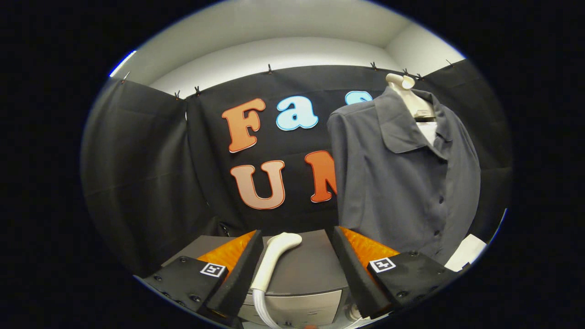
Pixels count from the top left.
**The surface at <284, 68> — depth in metres?**
0.793

**I'd like the distance from the camera to the surface at <250, 68>. Use metres.**
0.805

**What distance is there between the surface at <284, 68> and the surface at <313, 274> in metres?**
1.210

**Give me the range from the camera to the surface at <313, 274>. Use metres.**
0.275

**Tell me how far it is between the surface at <336, 170> and the surface at <250, 68>. Use metres.**
1.083

**Quick sanity check: the surface at <336, 170> more than 0.6 meters out from the camera? Return a boolean.**
false

**From this vantage point, how far off is the surface at <187, 147> in metres?**
0.834

